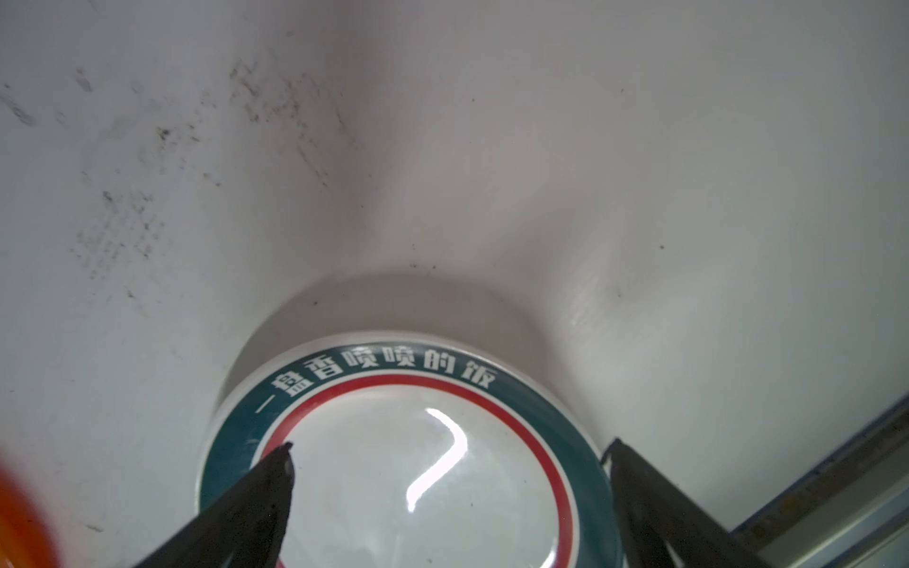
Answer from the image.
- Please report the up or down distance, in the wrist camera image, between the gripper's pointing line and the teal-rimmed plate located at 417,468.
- down by 5.0 cm
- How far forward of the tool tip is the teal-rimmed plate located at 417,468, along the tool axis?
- approx. 3.2 cm
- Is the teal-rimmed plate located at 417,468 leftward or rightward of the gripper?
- left
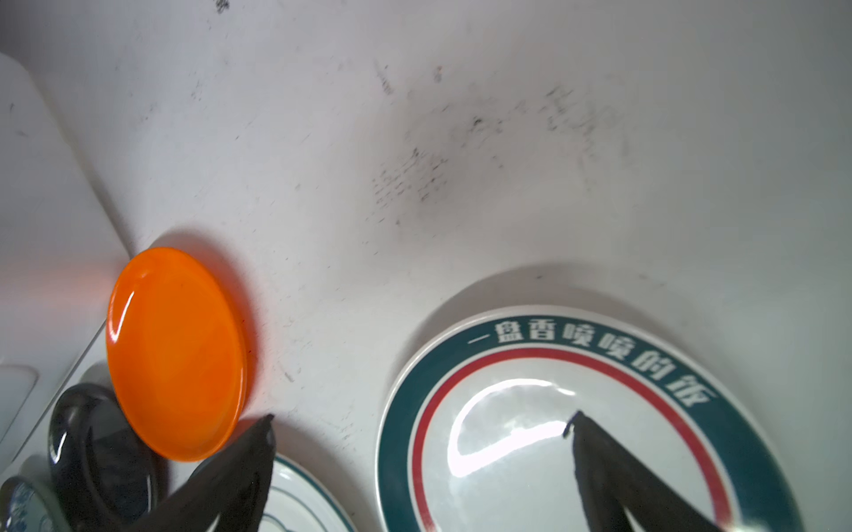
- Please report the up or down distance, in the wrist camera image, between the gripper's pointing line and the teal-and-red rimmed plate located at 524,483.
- down by 8.5 cm
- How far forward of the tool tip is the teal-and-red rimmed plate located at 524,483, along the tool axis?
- approx. 3.1 cm
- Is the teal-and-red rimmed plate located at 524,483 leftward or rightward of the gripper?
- right
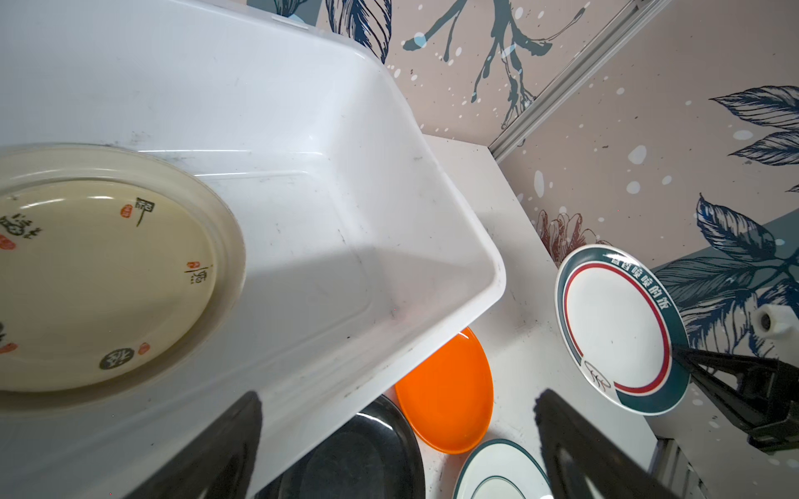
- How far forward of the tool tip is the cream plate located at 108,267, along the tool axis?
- approx. 13.1 cm
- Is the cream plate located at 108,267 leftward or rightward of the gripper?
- left
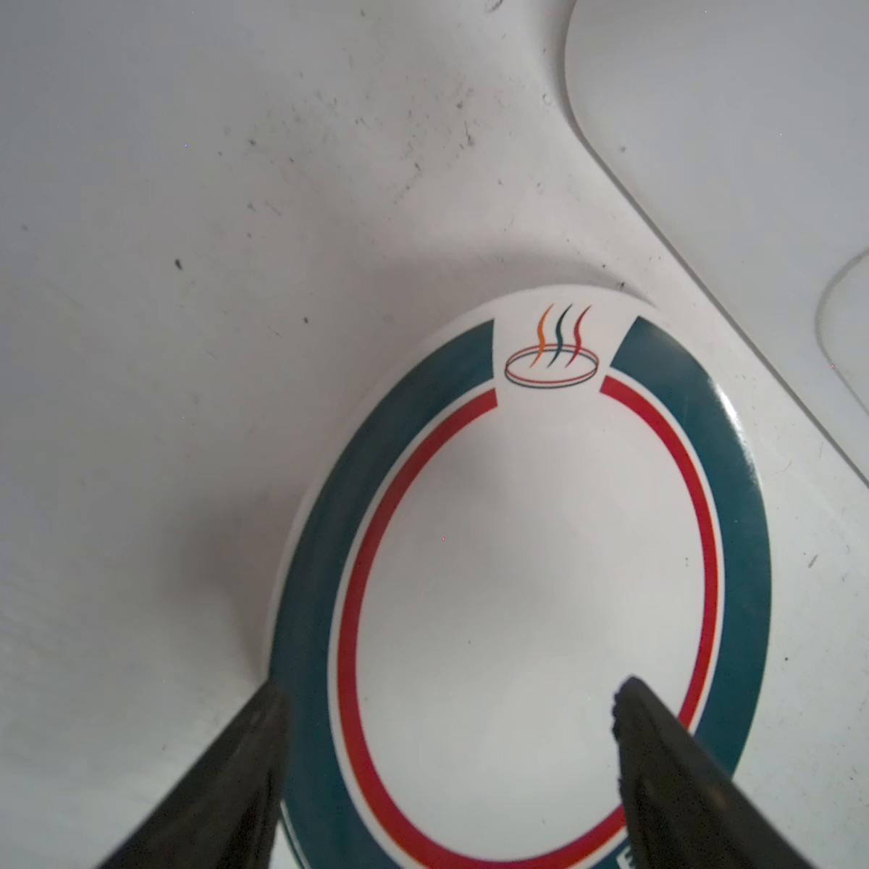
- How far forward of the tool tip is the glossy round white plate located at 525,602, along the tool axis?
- approx. 4.7 cm
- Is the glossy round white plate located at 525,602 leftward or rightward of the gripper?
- right
